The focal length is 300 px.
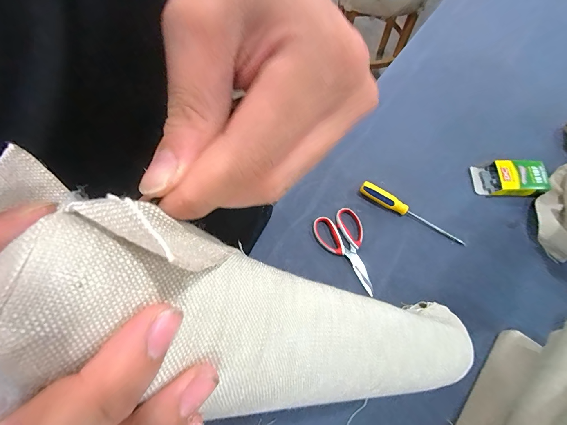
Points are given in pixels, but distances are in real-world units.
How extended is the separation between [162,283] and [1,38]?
0.478 feet

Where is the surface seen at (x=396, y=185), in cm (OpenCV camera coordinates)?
(26.9, -6.4, 72.0)

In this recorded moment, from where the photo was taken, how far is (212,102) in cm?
11.2

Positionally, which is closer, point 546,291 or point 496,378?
point 496,378

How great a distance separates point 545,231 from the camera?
640 millimetres

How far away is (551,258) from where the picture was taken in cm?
64.0

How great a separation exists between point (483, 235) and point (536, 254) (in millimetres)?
112

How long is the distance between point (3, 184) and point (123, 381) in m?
0.099

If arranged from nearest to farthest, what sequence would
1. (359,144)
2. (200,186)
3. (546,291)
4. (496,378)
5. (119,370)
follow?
(119,370)
(200,186)
(496,378)
(546,291)
(359,144)

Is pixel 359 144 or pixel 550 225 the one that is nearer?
pixel 550 225

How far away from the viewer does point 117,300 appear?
0.295 feet

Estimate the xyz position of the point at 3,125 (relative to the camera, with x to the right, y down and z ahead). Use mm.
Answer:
(-142, -44, 153)

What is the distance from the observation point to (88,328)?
8.5 centimetres

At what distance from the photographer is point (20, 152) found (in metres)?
0.120

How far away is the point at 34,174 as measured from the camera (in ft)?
0.401

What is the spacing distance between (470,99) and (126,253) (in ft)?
3.473

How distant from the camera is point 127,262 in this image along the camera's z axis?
0.094 metres

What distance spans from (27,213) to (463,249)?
28.74 inches

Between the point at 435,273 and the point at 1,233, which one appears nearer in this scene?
the point at 1,233

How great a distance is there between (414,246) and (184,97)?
2.106 feet

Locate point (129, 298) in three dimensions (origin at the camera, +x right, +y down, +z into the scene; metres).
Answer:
(-0.047, 0.026, 0.092)

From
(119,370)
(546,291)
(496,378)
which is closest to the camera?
(119,370)

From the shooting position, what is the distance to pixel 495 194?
0.691 m
